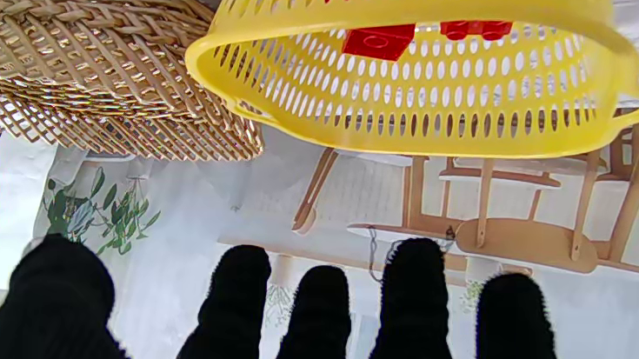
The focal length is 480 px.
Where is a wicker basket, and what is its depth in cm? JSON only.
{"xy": [69, 57], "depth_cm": 24.3}
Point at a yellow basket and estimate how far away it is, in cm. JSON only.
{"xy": [433, 55], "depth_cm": 26.6}
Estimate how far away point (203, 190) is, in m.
0.87
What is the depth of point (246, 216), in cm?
81.1
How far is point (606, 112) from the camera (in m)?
0.19
